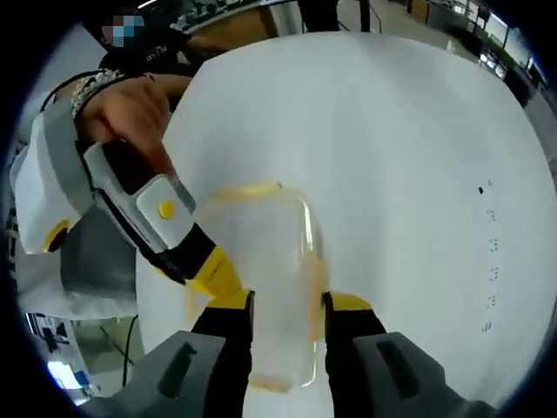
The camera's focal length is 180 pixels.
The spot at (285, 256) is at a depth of 0.205 m.
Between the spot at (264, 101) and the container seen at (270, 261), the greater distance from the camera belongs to the spot at (264, 101).
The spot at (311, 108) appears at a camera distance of 0.251 m.
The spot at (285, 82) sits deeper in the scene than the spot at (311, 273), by 0.089 m.
